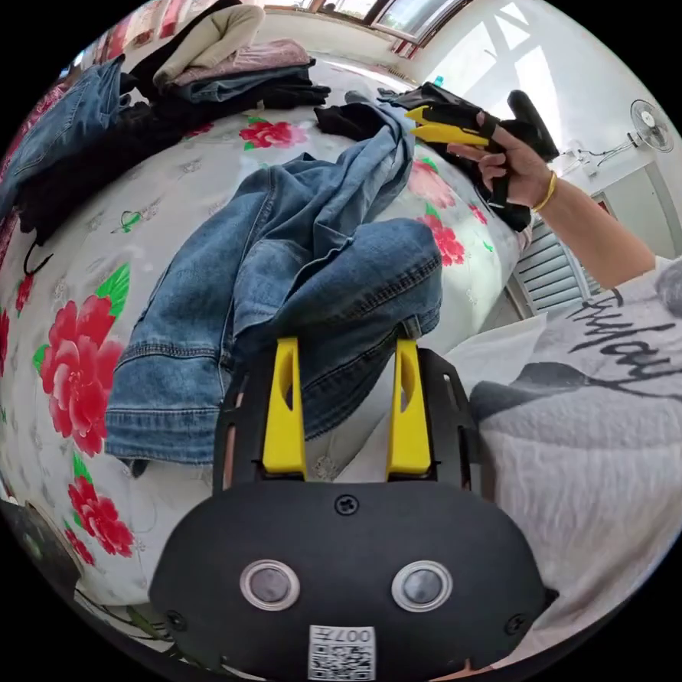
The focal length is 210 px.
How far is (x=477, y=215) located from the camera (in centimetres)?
48.5

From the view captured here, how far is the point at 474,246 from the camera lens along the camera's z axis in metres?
0.431

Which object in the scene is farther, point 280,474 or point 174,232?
point 174,232

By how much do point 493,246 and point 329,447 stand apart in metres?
0.632

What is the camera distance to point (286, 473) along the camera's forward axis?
62 mm

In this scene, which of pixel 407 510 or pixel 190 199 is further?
pixel 190 199

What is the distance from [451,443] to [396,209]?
1.375 ft

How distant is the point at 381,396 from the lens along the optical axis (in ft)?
0.850

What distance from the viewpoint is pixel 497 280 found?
0.439 m

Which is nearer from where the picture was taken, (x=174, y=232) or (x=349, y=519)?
(x=349, y=519)

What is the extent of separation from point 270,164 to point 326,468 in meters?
0.479

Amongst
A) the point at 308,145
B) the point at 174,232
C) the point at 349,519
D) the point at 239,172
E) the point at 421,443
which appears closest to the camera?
the point at 349,519

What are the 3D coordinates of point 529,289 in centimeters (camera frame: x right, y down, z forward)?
(188.0, -51.0, 160.9)

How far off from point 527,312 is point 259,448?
8.191 feet

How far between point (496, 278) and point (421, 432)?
1.796 feet

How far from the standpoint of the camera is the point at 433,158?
1.630ft

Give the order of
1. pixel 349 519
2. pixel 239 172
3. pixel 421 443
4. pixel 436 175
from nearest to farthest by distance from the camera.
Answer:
pixel 349 519 < pixel 421 443 < pixel 239 172 < pixel 436 175

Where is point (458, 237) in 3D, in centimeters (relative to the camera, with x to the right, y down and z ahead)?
(26.8, -23.6, 41.3)

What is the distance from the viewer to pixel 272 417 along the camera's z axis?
0.250 feet

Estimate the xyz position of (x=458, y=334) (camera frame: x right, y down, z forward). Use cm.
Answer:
(20.1, -1.2, 33.8)

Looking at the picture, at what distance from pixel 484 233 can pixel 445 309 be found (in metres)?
0.353

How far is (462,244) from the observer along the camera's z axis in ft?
1.349

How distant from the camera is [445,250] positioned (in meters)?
0.381
